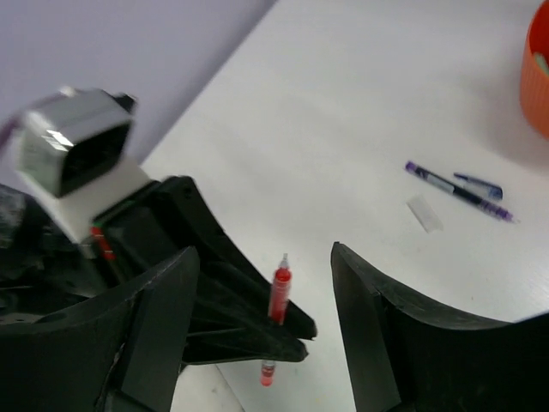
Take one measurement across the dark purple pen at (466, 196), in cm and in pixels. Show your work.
Real size ~ 11.6 cm
Edge pixels: (405, 165), (512, 219)
Apparent size = sqrt((512 - 405)**2 + (219 - 165)**2) = 120 px
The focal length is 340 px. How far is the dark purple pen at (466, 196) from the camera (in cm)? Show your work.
Depth = focal length * real size / apparent size = 340 * 11.6 / 120 = 32.9 cm
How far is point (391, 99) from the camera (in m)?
0.425
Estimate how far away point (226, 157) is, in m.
0.529
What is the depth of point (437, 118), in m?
0.387
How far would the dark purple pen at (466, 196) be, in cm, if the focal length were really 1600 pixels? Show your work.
Depth = focal length * real size / apparent size = 1600 * 11.6 / 120 = 154.7 cm
